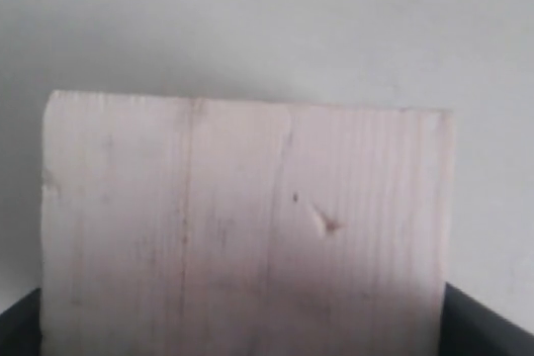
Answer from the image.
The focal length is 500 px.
<question>Can you tell me how I should move the hand, sideways, vertically and forward or back, to get to the cube?
a: right: 0.001 m / up: 0.024 m / back: 0.018 m
b: right: 0.001 m / down: 0.024 m / back: 0.018 m</question>
<answer>a</answer>
